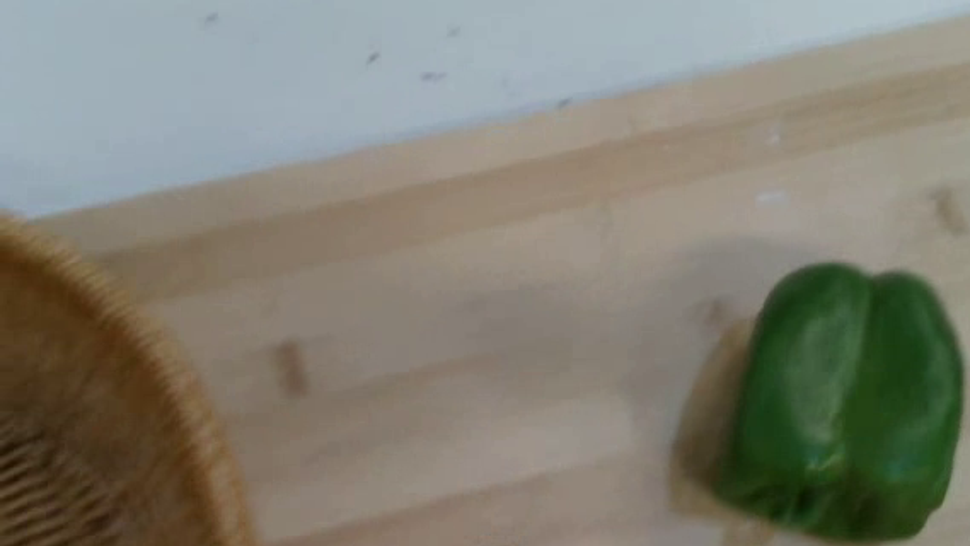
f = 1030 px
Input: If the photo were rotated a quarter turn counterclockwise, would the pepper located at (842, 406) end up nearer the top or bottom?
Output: top
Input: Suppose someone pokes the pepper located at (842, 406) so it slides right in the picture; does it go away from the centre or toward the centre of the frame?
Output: away from the centre
